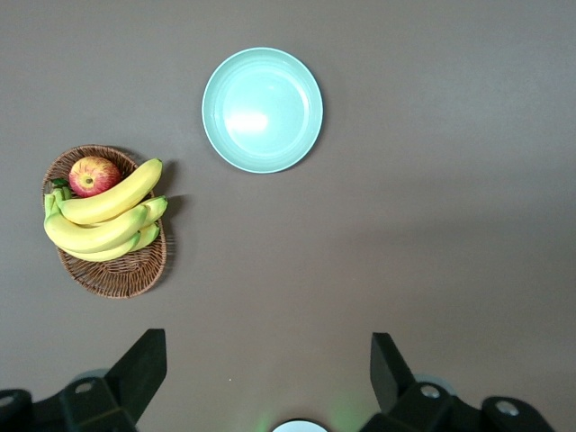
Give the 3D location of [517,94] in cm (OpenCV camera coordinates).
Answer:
(37.1, -20.5, 56.7)

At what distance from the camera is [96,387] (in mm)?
106

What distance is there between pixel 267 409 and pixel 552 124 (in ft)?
2.426

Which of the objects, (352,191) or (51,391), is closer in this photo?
(352,191)

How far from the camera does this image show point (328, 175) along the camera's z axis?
0.607 metres

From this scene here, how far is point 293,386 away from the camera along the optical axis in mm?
696

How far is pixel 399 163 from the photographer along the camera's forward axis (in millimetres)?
597

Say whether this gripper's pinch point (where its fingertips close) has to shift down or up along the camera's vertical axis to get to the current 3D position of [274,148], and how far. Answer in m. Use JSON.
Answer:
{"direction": "up", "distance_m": 0.183}

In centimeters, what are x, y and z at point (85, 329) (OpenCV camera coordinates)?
(-41.3, 22.1, 69.5)

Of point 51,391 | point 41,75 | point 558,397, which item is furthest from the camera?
point 51,391

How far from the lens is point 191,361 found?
0.697 metres

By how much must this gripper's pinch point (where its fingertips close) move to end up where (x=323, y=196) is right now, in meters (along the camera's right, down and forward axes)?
(0.068, -0.103, 0.451)

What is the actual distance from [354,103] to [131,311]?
571 millimetres

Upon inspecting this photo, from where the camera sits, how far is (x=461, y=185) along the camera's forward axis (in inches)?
23.64

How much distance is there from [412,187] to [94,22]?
0.606 meters

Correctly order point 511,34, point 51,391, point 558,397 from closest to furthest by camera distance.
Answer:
point 511,34, point 558,397, point 51,391

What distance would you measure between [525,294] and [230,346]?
56.1 cm

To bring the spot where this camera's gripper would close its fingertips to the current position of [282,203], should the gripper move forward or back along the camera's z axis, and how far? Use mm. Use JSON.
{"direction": "forward", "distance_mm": 457}

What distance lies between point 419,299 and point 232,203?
1.268ft

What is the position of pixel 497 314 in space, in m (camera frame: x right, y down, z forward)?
(0.384, 0.176, 0.643)

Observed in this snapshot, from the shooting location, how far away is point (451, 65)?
562mm

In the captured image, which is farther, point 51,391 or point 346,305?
point 51,391

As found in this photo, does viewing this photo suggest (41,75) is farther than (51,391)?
No

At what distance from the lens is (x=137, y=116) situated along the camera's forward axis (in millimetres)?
604

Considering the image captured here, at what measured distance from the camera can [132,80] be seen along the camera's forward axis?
0.592m

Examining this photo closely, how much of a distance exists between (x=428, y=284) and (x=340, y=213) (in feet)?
0.693

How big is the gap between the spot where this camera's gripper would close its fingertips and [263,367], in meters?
0.576
